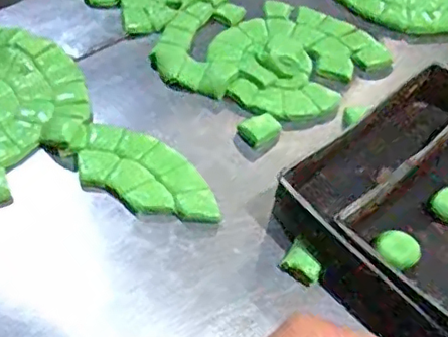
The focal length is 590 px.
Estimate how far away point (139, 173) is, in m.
0.730
